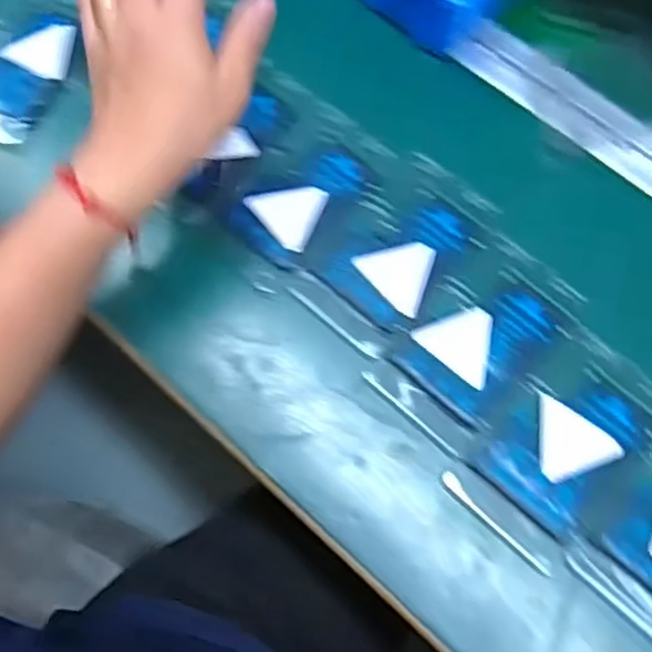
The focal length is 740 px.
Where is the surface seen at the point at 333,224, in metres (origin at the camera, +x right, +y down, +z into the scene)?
(0.004, -0.066, 0.471)

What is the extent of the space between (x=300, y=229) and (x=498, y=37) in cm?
19.8

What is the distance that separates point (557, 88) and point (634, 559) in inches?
11.83

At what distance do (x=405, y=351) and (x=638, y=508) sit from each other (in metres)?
0.155

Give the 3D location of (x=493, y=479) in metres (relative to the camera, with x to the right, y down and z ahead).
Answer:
(0.095, 0.088, 0.429)

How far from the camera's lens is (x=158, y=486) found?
1.016m

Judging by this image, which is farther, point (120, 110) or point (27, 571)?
point (27, 571)

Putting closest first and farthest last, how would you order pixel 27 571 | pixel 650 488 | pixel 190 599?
pixel 650 488 < pixel 190 599 < pixel 27 571

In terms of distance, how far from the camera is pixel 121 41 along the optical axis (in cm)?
37.5

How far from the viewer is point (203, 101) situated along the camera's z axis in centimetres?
37.7

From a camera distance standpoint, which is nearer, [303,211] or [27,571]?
[303,211]

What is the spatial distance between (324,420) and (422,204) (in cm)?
15.1

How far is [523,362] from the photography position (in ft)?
1.453

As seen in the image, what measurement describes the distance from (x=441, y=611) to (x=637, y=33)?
401 millimetres

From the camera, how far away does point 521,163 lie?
49.7cm

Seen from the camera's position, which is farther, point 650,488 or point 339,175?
point 339,175

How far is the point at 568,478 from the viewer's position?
1.386 feet

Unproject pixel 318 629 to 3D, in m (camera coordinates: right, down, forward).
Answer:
(-0.006, 0.221, 0.541)

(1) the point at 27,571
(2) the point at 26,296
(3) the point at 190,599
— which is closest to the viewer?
(2) the point at 26,296

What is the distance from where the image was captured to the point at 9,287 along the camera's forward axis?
1.199 ft

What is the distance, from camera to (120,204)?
1.212 ft

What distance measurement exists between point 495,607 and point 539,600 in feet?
0.080

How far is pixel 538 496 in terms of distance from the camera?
0.423m
